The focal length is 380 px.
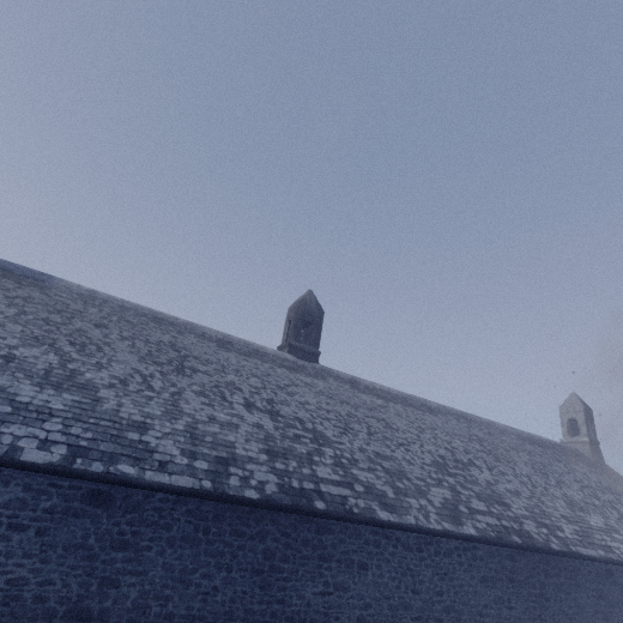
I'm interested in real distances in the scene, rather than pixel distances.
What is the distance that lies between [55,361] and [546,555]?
17.5m

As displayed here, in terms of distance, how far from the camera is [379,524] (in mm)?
10913

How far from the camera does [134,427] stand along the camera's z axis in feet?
31.3

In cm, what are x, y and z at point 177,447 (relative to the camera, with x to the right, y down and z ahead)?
(-345, 351, 967)

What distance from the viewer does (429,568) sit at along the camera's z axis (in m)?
11.5

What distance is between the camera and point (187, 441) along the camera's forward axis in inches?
395

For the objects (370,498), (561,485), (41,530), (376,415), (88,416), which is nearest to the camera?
(41,530)

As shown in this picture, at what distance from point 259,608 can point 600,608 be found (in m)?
13.7

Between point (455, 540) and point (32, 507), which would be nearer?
point (32, 507)

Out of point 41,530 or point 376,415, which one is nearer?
point 41,530

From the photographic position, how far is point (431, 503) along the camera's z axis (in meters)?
13.0

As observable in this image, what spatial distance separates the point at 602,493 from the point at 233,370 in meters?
21.7

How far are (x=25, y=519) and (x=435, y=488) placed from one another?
1234 centimetres

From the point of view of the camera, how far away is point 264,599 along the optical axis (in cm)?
898

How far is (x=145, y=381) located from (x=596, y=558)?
17.7m

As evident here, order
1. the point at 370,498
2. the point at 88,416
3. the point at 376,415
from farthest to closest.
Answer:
the point at 376,415
the point at 370,498
the point at 88,416

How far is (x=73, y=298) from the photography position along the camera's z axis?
13.9m

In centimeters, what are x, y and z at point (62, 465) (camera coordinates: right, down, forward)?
(-513, 319, 764)

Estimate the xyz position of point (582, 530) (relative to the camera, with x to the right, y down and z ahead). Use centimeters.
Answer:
(1125, 916, 1672)

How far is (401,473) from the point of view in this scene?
13937 mm

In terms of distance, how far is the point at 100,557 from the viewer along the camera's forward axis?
25.0ft

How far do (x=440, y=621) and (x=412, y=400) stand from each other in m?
11.2

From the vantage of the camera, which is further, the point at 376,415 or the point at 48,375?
the point at 376,415
